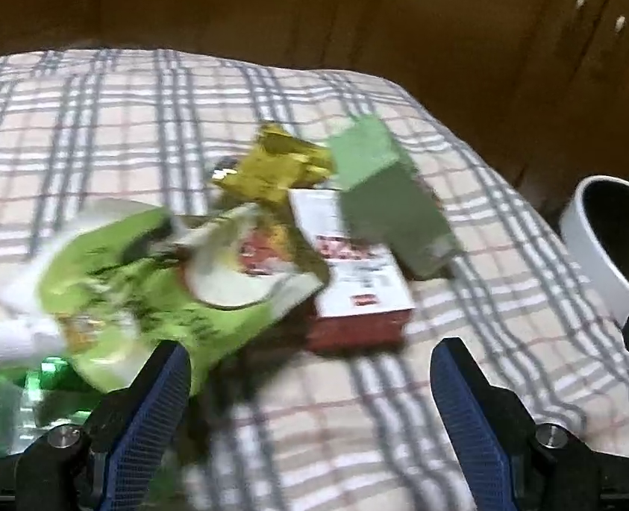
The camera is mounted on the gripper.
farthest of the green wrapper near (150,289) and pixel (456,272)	Pixel (456,272)
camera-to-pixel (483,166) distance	35 centimeters
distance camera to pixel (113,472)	7 centimeters
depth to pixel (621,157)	63 centimeters
